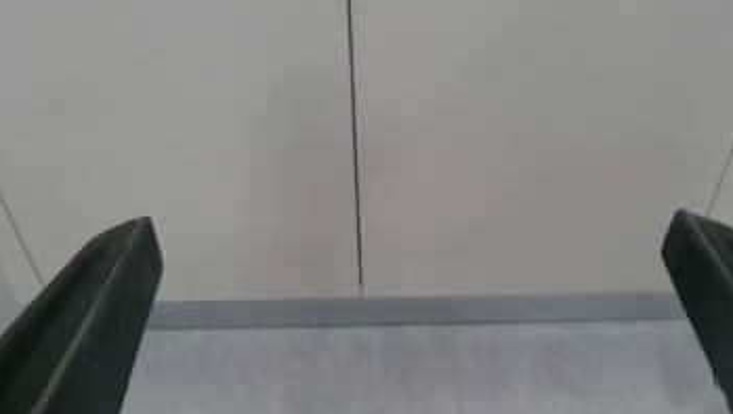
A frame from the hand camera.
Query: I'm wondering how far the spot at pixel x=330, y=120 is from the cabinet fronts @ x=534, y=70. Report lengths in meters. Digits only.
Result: 0.217
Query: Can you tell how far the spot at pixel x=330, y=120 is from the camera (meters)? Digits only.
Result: 0.751
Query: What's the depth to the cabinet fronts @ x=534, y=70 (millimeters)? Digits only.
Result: 717
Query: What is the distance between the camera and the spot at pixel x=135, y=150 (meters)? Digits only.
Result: 0.768
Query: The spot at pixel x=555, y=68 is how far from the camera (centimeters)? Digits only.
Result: 71.6
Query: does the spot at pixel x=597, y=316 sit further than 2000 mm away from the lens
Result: No
